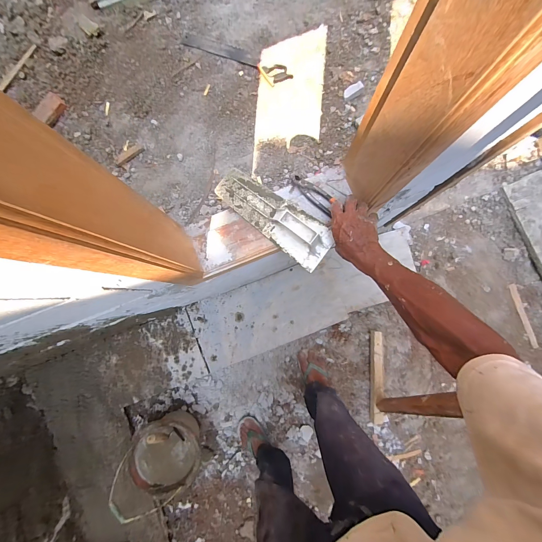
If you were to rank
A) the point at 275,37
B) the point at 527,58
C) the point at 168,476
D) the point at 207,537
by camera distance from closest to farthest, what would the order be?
the point at 527,58
the point at 168,476
the point at 207,537
the point at 275,37

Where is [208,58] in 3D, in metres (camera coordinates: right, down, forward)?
(-0.311, -1.060, 1.370)

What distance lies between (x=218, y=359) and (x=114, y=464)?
2.055ft

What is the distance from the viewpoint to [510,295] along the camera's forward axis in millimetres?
1268

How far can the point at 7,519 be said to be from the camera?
92.3cm

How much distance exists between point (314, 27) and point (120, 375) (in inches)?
74.22

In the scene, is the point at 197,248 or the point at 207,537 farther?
the point at 207,537

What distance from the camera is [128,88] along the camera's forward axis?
137.6cm

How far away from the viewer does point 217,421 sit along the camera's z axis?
1.266 m

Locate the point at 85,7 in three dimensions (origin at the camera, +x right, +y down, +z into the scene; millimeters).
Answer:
(-963, -1365, 1420)

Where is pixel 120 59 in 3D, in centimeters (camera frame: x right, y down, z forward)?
(-75.5, -105.9, 137.4)

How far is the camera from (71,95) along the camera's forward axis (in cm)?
140.6

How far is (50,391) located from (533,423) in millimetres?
1605

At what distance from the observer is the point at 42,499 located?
1.039m

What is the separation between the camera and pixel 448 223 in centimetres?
129.0

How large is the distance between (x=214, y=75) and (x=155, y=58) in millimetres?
314

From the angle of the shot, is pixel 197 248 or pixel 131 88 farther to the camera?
pixel 131 88

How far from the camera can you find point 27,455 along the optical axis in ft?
3.358

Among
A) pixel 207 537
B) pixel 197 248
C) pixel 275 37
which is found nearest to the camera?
pixel 197 248

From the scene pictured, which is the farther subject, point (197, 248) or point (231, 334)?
point (231, 334)

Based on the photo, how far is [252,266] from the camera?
47.53 inches

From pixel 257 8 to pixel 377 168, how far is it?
1489mm

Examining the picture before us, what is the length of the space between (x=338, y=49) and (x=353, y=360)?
1522mm
